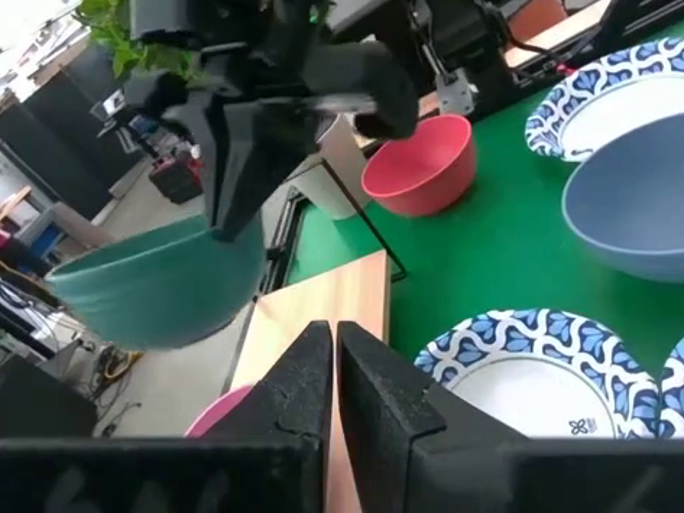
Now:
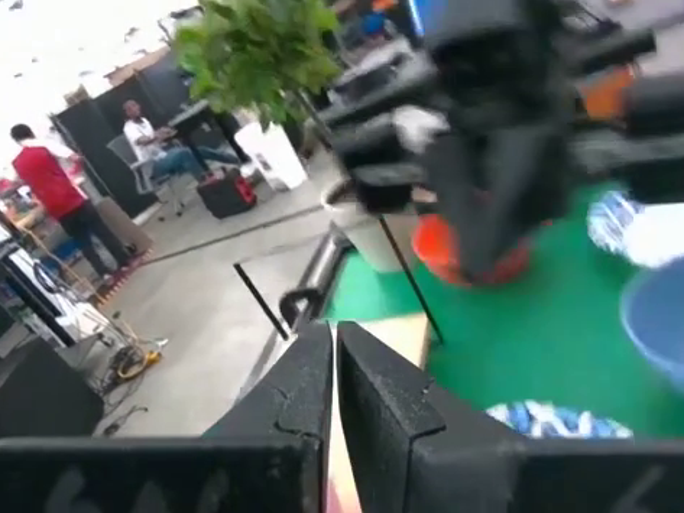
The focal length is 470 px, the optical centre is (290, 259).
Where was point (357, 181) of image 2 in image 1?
moved
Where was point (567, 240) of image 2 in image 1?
[506, 152]
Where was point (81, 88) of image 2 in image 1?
[8, 93]
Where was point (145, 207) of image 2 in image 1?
[100, 206]
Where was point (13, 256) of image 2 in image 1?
out of view
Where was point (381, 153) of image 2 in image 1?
moved
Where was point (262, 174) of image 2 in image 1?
hidden
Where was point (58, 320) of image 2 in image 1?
[33, 334]
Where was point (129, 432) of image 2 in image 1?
[127, 432]
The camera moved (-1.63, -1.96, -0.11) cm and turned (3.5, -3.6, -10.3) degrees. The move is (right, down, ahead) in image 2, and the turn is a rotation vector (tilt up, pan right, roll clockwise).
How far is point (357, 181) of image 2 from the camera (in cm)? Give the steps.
Match in image 1: it moved, so can't triangulate
Depth by eye ~ 31.7 cm
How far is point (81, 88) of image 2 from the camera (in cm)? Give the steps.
Match in image 1: (8, 93)
Lens distortion: small
With the camera's turn undone = (8, 93) rotated by (-3.5, 3.6, 10.3) degrees = (82, 87)
Shift in x = 82 - 81 = 1 px, too small to triangulate
Depth by eye ~ 512.3 cm
